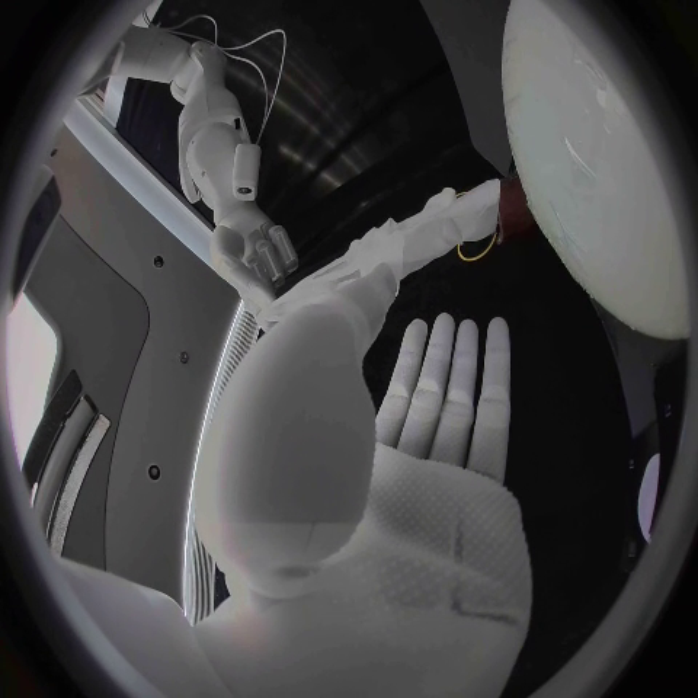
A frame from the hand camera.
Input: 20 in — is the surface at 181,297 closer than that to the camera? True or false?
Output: False
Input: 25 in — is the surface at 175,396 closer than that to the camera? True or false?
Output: False
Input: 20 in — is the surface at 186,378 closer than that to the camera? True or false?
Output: False
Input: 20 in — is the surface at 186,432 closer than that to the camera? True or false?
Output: False
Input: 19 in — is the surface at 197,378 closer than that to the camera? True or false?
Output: False
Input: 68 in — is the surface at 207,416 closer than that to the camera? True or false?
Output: True
